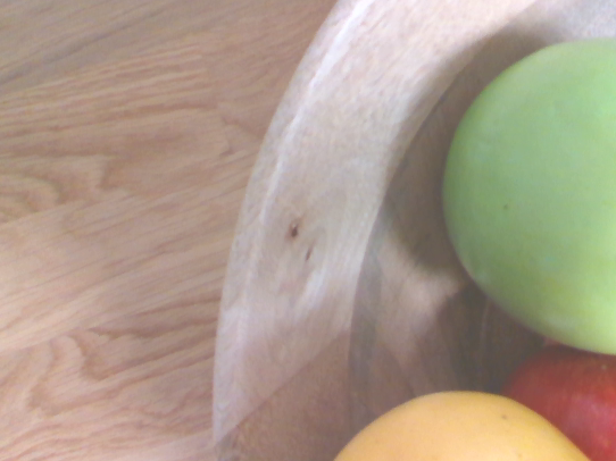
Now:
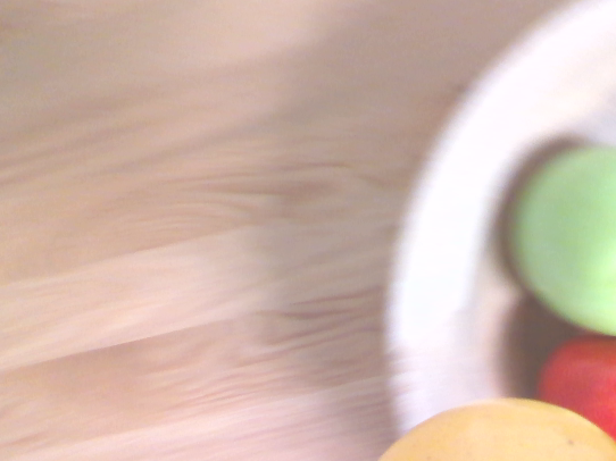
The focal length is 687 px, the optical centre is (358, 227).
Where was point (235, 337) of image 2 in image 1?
[44, 371]
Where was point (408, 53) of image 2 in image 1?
out of view
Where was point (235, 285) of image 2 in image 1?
[40, 293]
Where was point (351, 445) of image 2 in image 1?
out of view
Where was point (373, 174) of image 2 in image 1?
[239, 118]
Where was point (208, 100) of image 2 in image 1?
out of view
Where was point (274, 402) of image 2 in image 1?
out of view
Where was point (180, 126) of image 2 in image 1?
out of view
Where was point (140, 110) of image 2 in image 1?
out of view
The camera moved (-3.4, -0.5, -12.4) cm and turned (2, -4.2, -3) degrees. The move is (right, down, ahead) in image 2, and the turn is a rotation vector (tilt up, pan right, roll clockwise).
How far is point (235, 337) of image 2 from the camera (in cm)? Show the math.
Same point in image 1: (44, 371)
Lens distortion: small
With the camera's turn undone = (44, 371) rotated by (-2, 4.2, 3) degrees = (93, 376)
Parallax in x = 93 - 235 = -142 px
Pixels from centre = 93 - 358 = -265 px
Depth = (focal length × move right - pixels from centre × move ahead) / parallax = (687 × (-3.4) - (-265) × (-12.4)) / (-142) = (-2335.8 - 3286) / (-142) = -5621.8 / (-142) = 39.6 cm
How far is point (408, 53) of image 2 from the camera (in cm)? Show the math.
Same point in image 1: out of view, so can't triangulate
Depth by eye ≈ 40.9 cm
